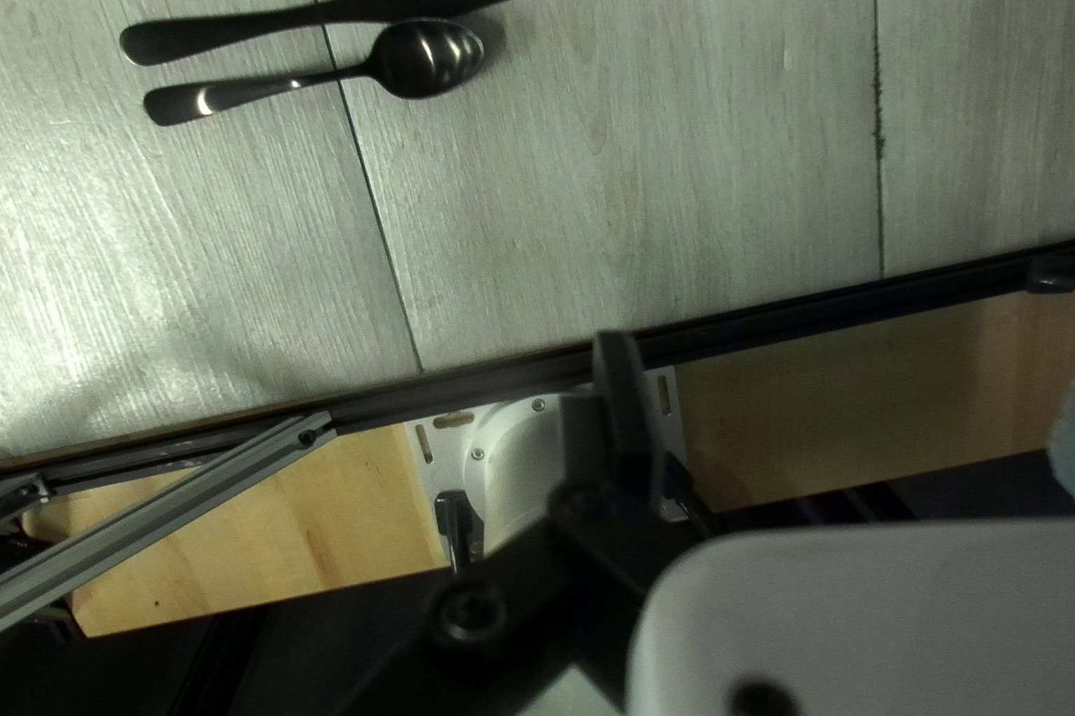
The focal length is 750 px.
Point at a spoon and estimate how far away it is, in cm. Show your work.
Position in the image: (425, 59)
Endpoints: (145, 108), (483, 47)
Span in the image = sqrt((483 - 145)^2 + (108 - 47)^2) = 343 px
Real span: about 19.6 cm
Distance = focal length * real span / span in the image = 750 * 19.6 / 343 = 42.9 cm
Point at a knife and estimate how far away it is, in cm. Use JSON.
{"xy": [154, 40], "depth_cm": 41.1}
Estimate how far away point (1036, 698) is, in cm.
6.5
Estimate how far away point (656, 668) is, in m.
0.07
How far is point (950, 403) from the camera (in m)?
0.52
